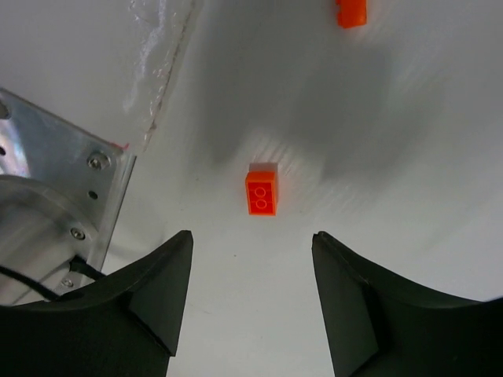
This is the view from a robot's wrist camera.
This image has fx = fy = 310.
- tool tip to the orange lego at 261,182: 33 millimetres
